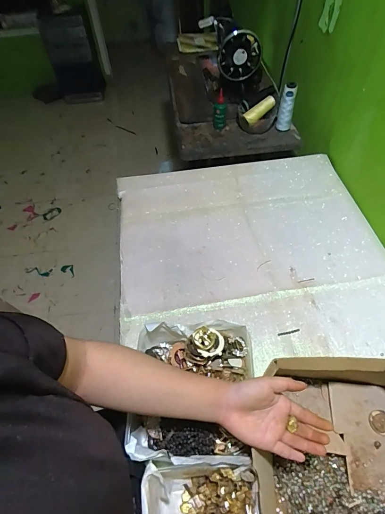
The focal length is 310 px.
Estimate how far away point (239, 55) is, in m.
0.920
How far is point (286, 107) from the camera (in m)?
0.940
